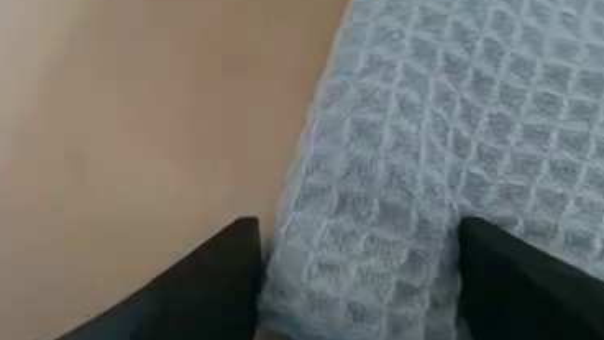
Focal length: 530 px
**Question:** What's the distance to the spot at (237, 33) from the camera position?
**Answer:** 11.5 centimeters

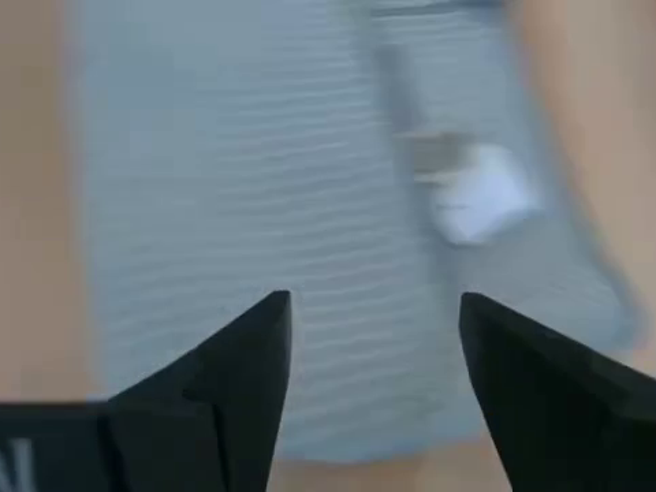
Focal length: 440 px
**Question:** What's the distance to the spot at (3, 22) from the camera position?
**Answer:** 19.1 centimeters

